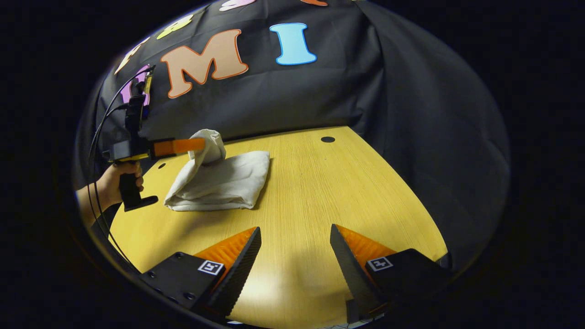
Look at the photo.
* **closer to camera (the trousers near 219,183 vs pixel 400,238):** Pixel 400,238.
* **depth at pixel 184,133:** 58 centimetres.
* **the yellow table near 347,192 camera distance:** 32 centimetres.
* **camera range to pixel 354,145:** 49 centimetres.
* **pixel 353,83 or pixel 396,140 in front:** Pixel 353,83.
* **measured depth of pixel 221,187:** 32 centimetres.
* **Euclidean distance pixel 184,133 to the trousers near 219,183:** 49 centimetres.
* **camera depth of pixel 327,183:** 35 centimetres.
